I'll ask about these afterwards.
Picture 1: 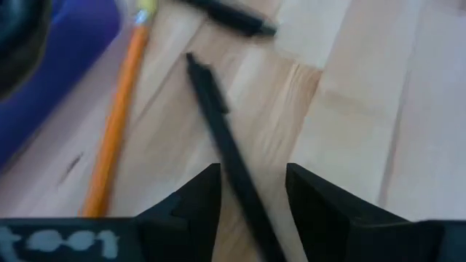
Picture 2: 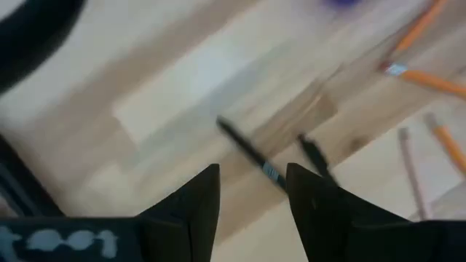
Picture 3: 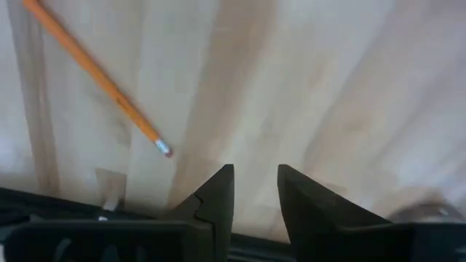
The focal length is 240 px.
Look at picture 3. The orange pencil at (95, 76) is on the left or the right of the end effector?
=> left
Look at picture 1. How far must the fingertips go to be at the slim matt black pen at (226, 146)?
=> 1.9 centimeters
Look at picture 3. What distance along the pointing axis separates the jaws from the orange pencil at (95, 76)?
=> 8.8 centimeters
